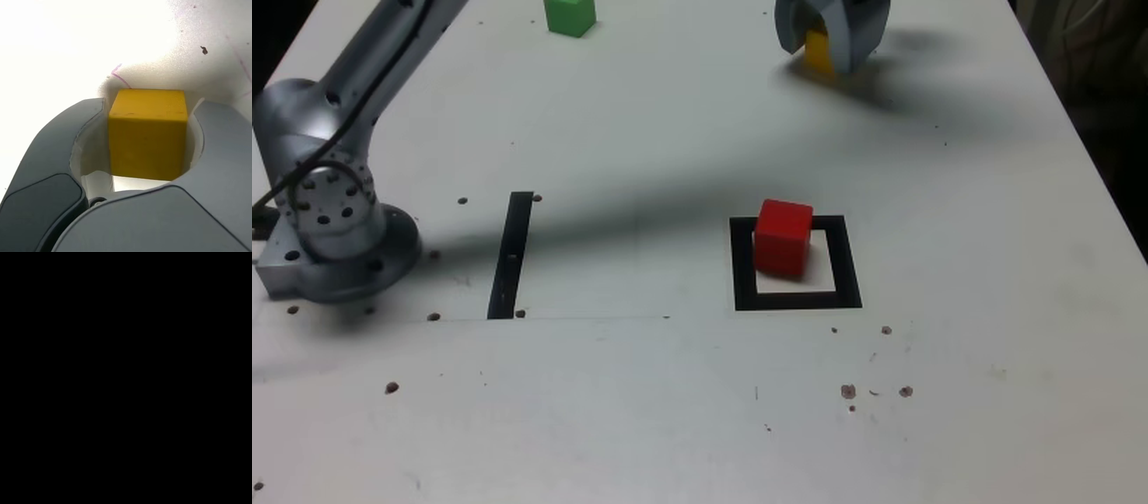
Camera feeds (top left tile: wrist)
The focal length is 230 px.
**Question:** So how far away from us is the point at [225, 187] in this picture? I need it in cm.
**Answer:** 6.4 cm

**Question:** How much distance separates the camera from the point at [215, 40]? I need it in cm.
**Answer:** 12.6 cm

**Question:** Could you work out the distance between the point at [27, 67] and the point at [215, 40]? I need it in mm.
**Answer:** 119 mm

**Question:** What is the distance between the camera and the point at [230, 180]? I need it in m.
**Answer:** 0.066 m

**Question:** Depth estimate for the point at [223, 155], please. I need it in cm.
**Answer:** 7.5 cm

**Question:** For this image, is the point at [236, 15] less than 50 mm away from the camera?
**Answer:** no

